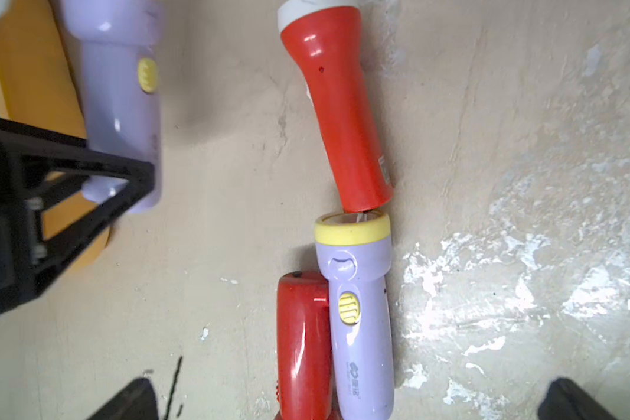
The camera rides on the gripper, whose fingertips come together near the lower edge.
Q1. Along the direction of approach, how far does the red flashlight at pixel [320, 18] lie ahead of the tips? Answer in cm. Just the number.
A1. 16.3

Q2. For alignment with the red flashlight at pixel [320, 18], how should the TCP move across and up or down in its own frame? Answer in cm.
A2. left 1.8, up 6.6

